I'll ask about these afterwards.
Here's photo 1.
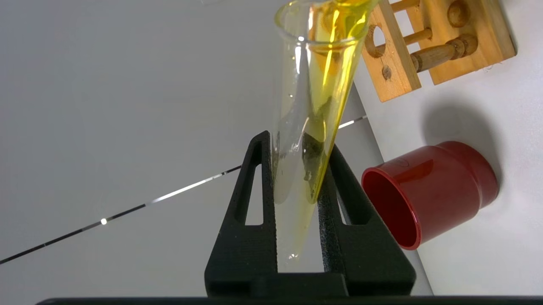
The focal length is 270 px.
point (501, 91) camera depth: 20.7 cm.
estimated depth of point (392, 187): 29.3 cm.
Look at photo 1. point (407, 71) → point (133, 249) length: 37.6 cm.
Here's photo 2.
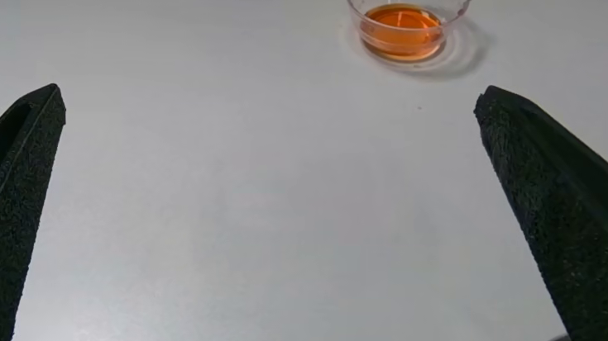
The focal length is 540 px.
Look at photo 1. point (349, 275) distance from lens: 6.6 cm.
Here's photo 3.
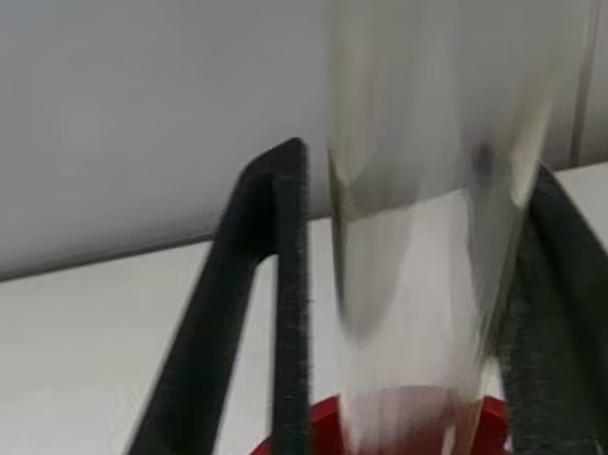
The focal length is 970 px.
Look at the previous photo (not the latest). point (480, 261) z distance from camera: 31.2 cm.
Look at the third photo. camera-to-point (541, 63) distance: 28.4 cm.
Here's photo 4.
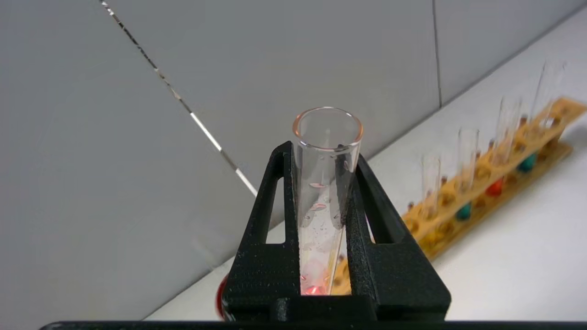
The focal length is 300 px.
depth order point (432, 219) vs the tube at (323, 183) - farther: Point (432, 219).
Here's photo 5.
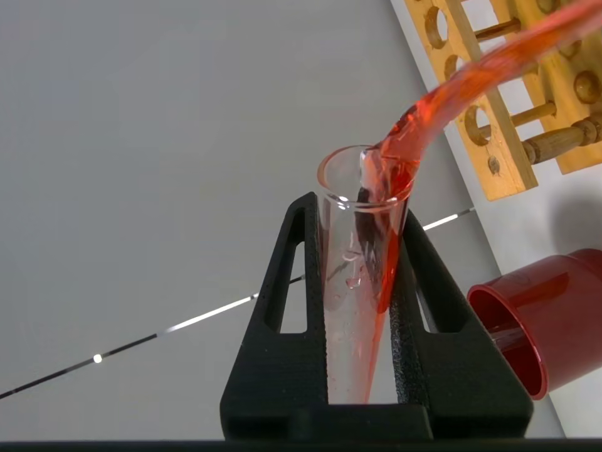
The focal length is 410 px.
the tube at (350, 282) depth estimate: 11.0 cm.
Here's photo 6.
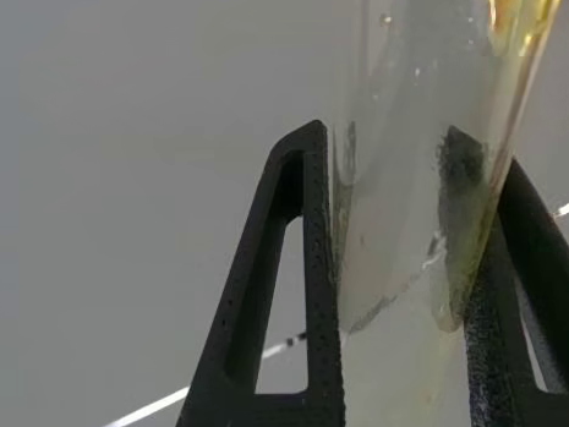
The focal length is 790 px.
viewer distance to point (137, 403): 39.6 cm.
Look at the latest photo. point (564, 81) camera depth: 40.7 cm.
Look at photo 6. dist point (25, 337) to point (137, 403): 6.5 cm.
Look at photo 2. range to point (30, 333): 27.9 cm.
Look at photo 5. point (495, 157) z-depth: 21.1 cm.
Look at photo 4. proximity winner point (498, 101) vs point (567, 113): Point (567, 113).
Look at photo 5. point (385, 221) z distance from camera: 9.9 cm.
